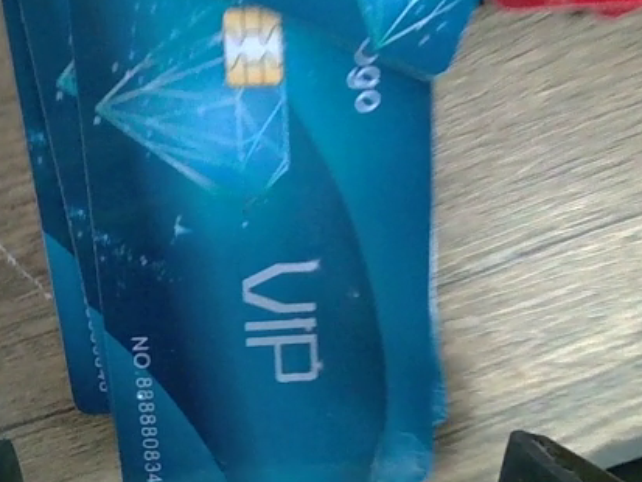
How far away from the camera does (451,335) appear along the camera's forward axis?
108 millimetres

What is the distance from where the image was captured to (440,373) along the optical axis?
0.352 feet

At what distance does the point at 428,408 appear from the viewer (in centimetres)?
10.6

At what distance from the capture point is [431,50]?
0.304 feet

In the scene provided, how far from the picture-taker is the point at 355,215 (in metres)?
0.097

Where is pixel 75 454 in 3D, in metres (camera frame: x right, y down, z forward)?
(-0.044, 0.038, 0.104)

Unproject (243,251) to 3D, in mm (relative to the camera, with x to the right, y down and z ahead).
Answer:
(-12, 2, 96)

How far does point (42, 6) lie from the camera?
0.087 metres

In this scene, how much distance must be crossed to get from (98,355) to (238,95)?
0.048 m

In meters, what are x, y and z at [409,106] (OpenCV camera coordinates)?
(0.013, -0.020, 0.095)

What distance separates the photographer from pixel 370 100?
94 mm

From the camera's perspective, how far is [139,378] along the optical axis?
9.8cm

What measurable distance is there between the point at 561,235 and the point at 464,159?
0.071 feet

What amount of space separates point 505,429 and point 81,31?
0.321 feet

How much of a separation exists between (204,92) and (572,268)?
6.8 centimetres

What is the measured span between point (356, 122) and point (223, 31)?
2.4 cm

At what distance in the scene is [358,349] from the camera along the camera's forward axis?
102mm
